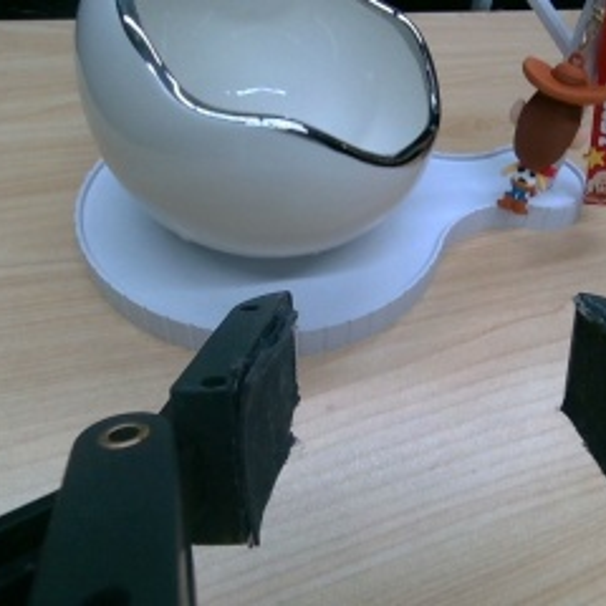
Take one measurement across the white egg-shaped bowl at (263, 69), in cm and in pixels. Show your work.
True size ≈ 12.5 cm
Edge pixels: (89, 128), (438, 128)
Size in the image = 438 − 89 = 349 px
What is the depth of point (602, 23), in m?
0.23
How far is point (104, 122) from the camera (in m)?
0.18
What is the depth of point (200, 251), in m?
0.23
